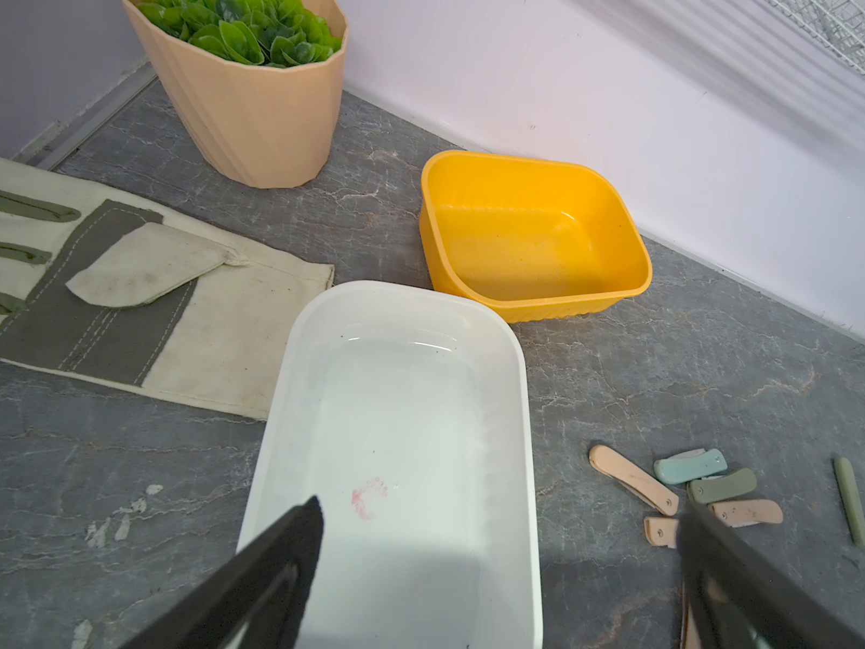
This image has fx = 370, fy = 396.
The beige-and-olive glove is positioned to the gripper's left.
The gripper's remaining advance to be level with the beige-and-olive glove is 16.8 cm.
